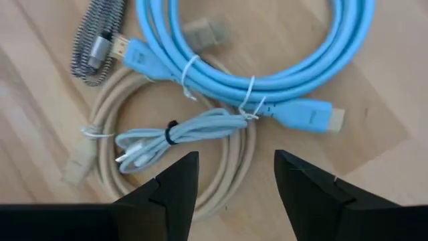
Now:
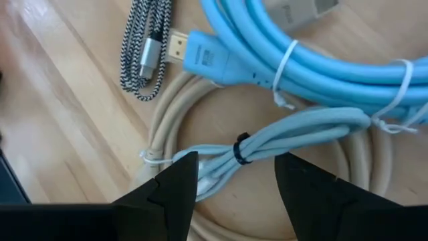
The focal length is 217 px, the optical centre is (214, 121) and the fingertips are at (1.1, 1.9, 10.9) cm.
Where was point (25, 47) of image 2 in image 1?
out of view
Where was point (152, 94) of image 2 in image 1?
[98, 81]
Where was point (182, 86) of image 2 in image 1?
[123, 77]
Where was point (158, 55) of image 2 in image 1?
[106, 51]
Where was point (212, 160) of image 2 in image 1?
[148, 141]
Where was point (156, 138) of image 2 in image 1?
[97, 117]
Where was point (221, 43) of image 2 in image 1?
[151, 50]
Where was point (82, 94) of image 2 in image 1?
[27, 74]
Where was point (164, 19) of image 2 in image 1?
[115, 23]
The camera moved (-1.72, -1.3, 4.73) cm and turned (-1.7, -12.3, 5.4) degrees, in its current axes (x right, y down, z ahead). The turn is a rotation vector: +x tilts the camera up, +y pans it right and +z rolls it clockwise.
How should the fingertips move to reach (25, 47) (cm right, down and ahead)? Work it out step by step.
Match in image 1: out of view, so can't triangulate
Estimated depth ≈ 23.2 cm
Right of the camera ≈ -20.5 cm
Down from the camera ≈ -8.1 cm
Offset = (right, down, depth) - fingertips = (-20.5, -8.1, 23.2) - (1.1, 1.9, 10.9) = (-21.6, -10.0, 12.3) cm
Would closing now pinch that exact spot? no
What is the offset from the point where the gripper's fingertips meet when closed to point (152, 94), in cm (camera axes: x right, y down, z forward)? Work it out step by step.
Match in image 1: (98, 81)
Lens distortion: small
With the camera's turn undone = (98, 81) rotated by (1.7, 12.3, -5.4) degrees = (149, 86)
Parallax in y = 86 - 94 = -8 px, too small to triangulate
Estimated depth ≈ 14.7 cm
Right of the camera = (x - centre x) × depth / focal length = (152 - 214) × 14.7 / 217 = -4.2 cm
Down from the camera = (y - centre y) × depth / focal length = (94 - 121) × 14.7 / 217 = -1.8 cm
Offset = (right, down, depth) - fingertips = (-4.2, -1.8, 14.7) - (1.1, 1.9, 10.9) = (-5.3, -3.7, 3.8) cm
Would closing now pinch that exact spot? no
